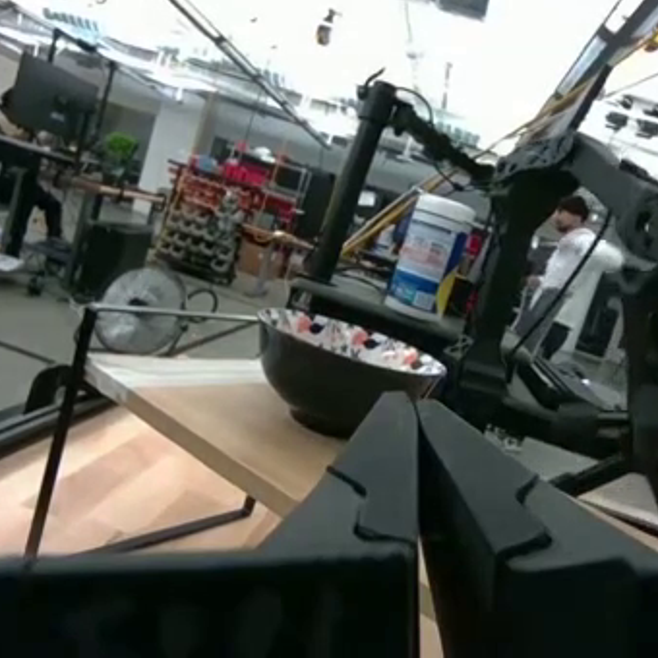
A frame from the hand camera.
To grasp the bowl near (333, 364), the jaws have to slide left.
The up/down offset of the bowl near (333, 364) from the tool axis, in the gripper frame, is 9.0 cm down.
